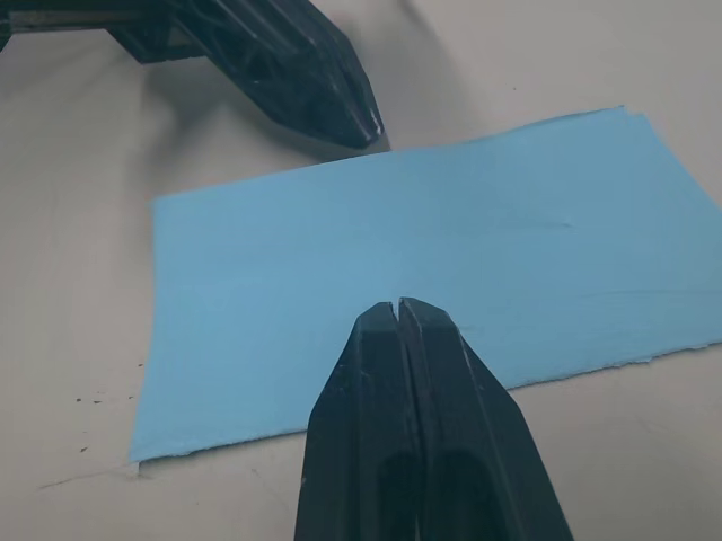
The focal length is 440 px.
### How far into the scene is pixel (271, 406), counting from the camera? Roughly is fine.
0.10 m

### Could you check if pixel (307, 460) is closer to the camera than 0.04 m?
No

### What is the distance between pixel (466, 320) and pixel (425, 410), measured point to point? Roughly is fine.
0.04 m

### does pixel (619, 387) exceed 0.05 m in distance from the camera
Yes

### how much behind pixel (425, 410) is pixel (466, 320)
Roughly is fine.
0.04 m

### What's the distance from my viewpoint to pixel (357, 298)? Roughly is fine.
0.11 m

